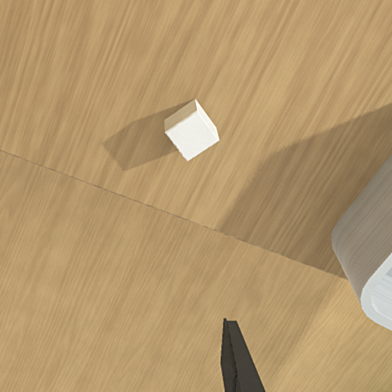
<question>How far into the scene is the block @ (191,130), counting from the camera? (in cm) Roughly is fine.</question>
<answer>Estimated at 39 cm.</answer>
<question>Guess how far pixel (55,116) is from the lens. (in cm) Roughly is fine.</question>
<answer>40 cm from the camera.</answer>
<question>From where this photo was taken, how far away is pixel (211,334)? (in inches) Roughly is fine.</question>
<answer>Estimated at 52 in.</answer>
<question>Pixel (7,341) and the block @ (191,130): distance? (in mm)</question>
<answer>roughly 1046 mm</answer>
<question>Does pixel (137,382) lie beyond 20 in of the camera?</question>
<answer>Yes.</answer>
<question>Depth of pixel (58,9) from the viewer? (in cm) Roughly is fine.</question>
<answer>37 cm or so.</answer>
